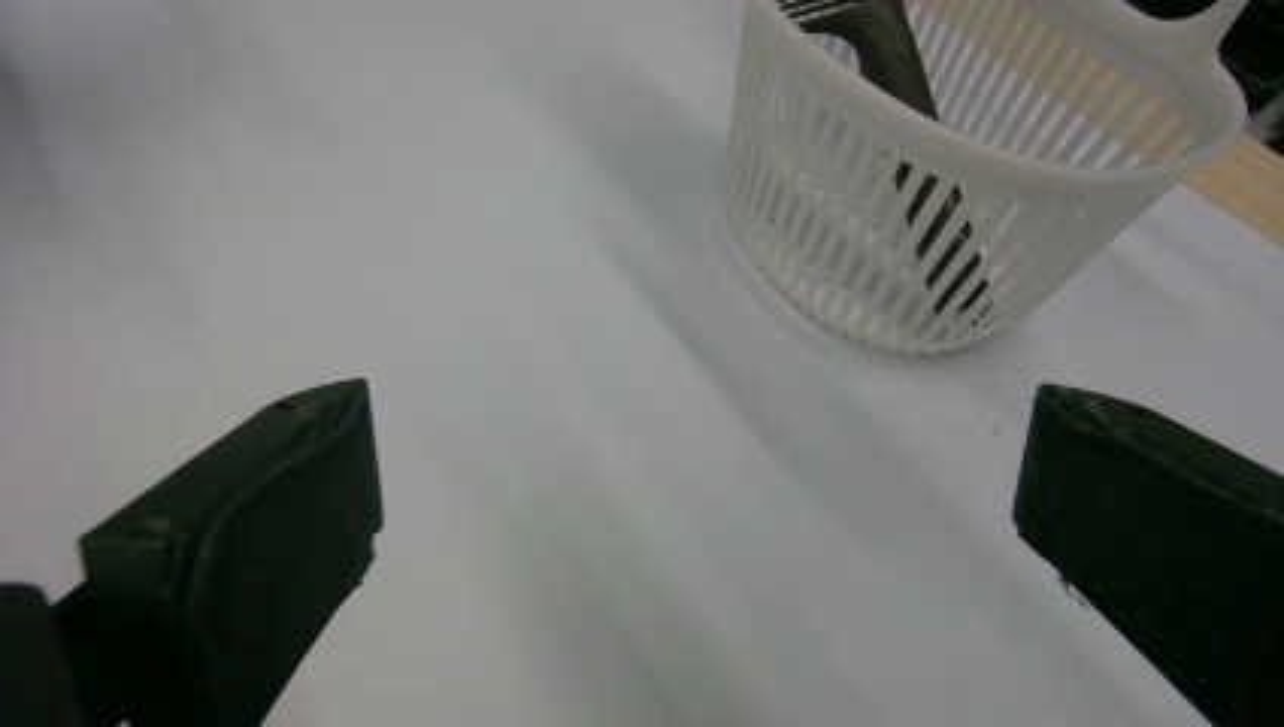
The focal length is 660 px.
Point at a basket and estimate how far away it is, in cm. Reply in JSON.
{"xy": [973, 183], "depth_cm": 15.9}
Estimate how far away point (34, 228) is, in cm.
24.9
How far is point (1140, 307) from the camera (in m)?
0.248
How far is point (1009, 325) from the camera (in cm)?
22.7
